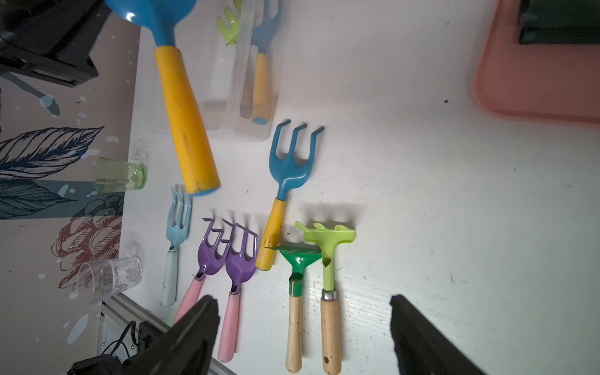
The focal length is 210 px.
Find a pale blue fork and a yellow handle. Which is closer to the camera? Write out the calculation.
Pale blue fork: pixel (176, 231), depth: about 43.2 cm
Yellow handle: pixel (197, 162), depth: about 13.8 cm
Depths: 13.8 < 43.2
Closer: yellow handle
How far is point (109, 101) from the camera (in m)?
0.563
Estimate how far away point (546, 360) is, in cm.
18.7
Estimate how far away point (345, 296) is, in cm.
27.3
